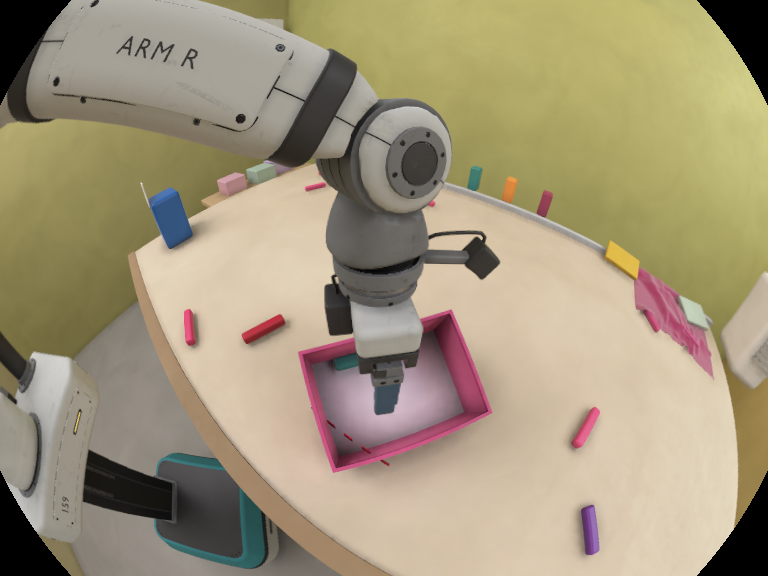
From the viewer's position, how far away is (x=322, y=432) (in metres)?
0.267

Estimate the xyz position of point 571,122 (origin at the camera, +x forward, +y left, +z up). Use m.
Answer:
(0.959, -1.063, 0.939)

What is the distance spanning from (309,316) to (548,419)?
0.530 meters

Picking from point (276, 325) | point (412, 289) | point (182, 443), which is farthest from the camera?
point (182, 443)

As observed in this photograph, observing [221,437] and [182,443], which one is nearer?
[221,437]

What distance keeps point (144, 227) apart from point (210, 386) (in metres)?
2.030

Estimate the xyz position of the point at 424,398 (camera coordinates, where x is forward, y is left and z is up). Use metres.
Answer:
(0.380, -0.065, -0.176)

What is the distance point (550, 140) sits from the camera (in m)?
1.106

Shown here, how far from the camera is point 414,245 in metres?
0.163

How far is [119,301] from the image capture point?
1362 millimetres

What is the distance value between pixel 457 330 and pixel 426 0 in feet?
6.572

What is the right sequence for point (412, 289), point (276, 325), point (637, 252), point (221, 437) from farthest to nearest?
1. point (637, 252)
2. point (276, 325)
3. point (221, 437)
4. point (412, 289)

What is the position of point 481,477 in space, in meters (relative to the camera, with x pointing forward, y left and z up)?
(0.301, -0.151, -0.294)

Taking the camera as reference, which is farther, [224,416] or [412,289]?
[224,416]

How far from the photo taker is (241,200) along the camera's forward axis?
40.12 inches

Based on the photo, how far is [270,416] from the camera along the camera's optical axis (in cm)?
36.8

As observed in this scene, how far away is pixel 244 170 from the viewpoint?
2.021 m

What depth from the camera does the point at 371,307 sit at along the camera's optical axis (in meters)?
0.185

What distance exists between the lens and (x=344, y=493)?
0.939 ft

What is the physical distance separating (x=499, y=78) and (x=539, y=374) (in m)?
1.587

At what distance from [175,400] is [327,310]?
1535 mm

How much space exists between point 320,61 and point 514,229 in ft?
3.158

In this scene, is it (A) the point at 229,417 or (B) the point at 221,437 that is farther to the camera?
(A) the point at 229,417
